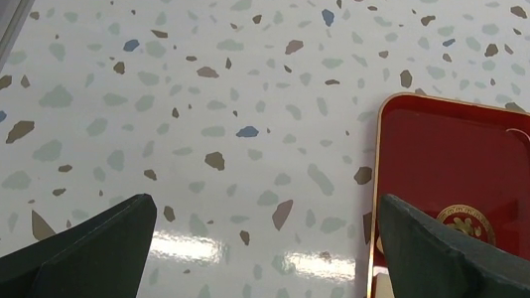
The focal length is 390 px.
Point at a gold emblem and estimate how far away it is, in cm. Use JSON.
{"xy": [462, 218], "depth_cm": 33.4}
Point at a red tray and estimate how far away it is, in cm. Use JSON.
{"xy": [476, 166], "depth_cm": 35.4}
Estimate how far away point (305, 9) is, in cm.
40.7
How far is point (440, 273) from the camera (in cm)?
9.2
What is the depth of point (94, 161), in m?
0.330
